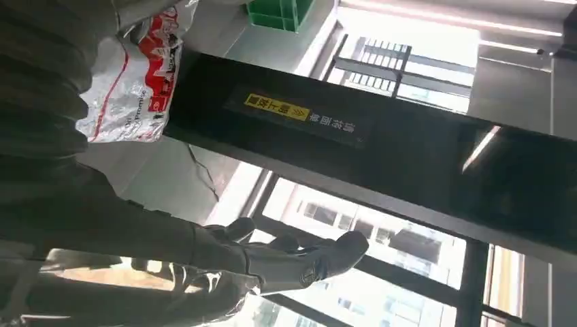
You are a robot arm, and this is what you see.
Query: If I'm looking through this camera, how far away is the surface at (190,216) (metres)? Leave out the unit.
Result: 0.706
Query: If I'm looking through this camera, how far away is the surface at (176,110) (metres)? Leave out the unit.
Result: 0.433
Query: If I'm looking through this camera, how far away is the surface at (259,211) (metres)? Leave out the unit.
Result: 3.323
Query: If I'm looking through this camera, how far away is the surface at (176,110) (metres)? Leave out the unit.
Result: 0.434
